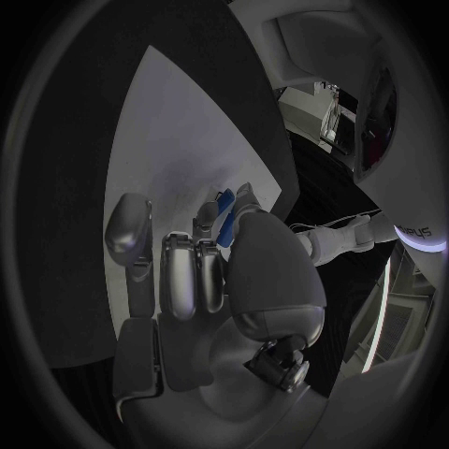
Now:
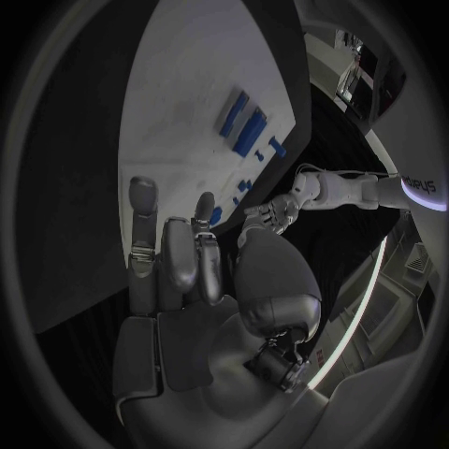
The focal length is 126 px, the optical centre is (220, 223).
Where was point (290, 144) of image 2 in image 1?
[278, 209]
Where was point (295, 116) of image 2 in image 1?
[280, 186]
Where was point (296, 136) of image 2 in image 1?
[285, 199]
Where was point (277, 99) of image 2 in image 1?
[258, 180]
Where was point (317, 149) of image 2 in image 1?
[308, 197]
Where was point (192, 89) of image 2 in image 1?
[165, 204]
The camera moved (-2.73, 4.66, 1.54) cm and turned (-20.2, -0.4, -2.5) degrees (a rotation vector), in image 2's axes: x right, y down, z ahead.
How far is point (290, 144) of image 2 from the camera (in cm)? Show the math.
In image 1: (278, 209)
Lens distortion: too large to triangulate
Estimated depth ≈ 39.2 cm
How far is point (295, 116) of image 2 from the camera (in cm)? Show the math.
In image 1: (280, 186)
Lens distortion: too large to triangulate
Estimated depth ≈ 26.6 cm
